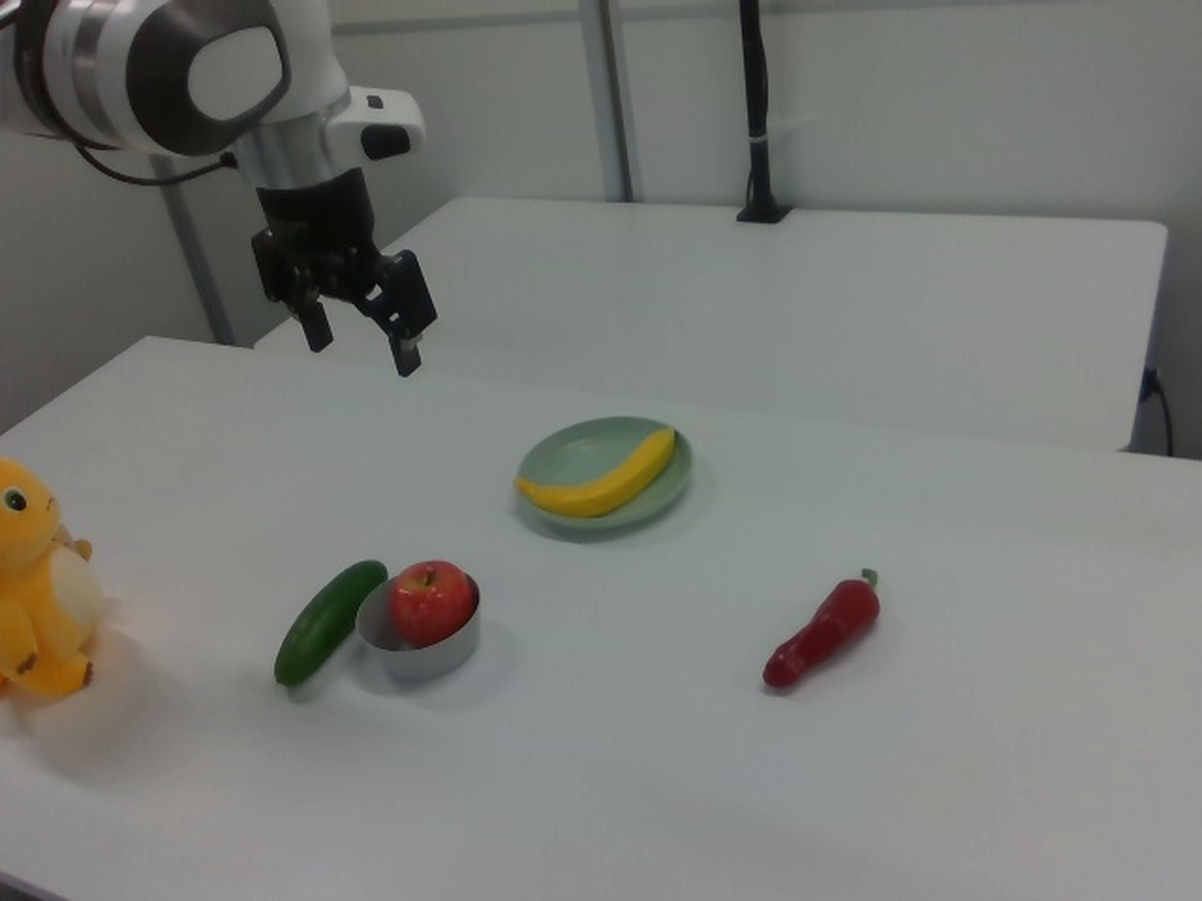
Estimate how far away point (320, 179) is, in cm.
77.4
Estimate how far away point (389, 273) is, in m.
0.815
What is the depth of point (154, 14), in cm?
64.0
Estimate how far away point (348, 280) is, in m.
0.842
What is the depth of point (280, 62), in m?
0.697
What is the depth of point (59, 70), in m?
0.662
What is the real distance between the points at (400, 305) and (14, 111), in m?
0.271
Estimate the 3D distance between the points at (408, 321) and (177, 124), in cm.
22.8
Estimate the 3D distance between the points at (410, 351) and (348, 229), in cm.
10.7
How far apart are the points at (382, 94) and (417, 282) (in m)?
0.134
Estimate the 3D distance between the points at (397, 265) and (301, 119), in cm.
12.2
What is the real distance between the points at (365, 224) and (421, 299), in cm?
6.7
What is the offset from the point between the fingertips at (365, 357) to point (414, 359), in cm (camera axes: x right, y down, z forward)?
4.5, 0.4, -3.7
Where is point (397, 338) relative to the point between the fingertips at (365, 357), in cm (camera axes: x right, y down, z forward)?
3.4, -1.0, -4.9
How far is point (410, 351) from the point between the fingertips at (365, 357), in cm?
6.1
